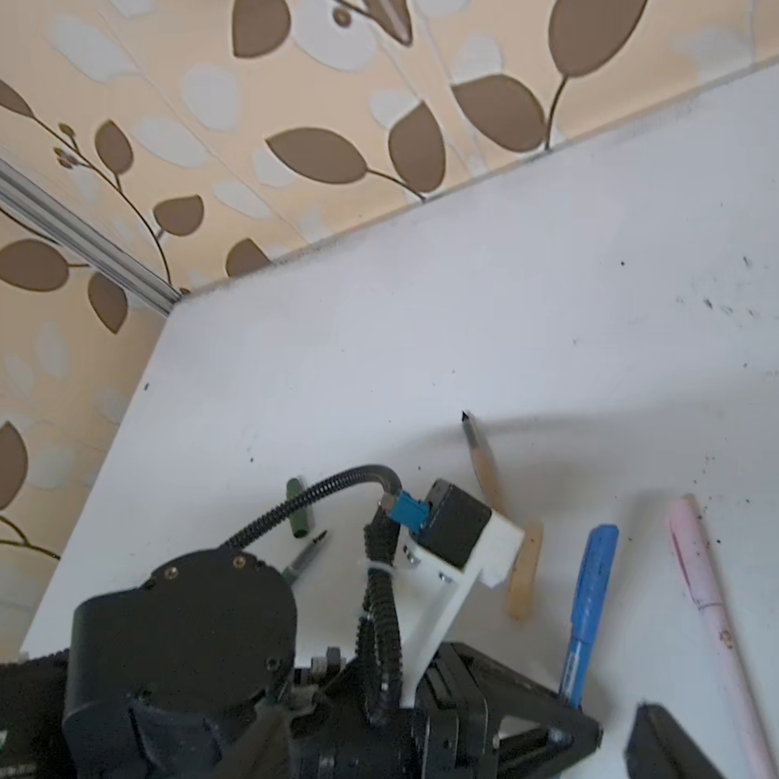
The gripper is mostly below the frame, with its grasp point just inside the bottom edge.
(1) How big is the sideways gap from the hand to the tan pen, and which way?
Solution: right: 4.1 centimeters
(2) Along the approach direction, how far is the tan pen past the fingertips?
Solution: around 20.2 centimeters
